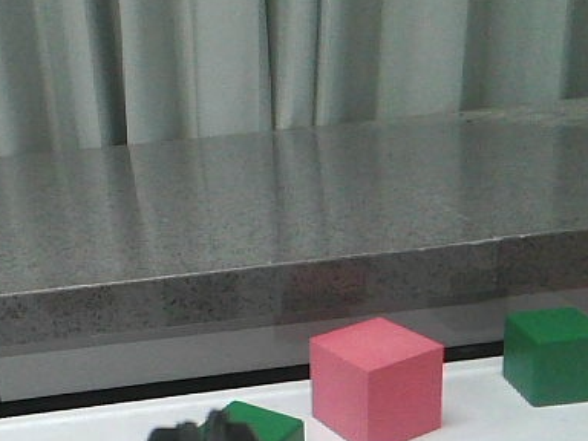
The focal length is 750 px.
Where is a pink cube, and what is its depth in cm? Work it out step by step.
Pixel: (375, 371)
Endpoints: (313, 385), (441, 385)
Apparent span = 441 − 313 = 128 px
Physical span ≈ 8.1 cm
Distance from the camera = focal length × physical span / apparent span = 750 × 8.1 / 128 = 47.5 cm
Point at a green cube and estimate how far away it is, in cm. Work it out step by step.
Pixel: (556, 349)
Endpoints: (556, 310), (556, 403)
Apparent span = 403 − 310 = 93 px
Physical span ≈ 6.5 cm
Distance from the camera = focal length × physical span / apparent span = 750 × 6.5 / 93 = 52.4 cm
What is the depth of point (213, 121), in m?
1.138
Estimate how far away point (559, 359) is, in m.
0.492
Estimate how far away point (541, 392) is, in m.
0.501
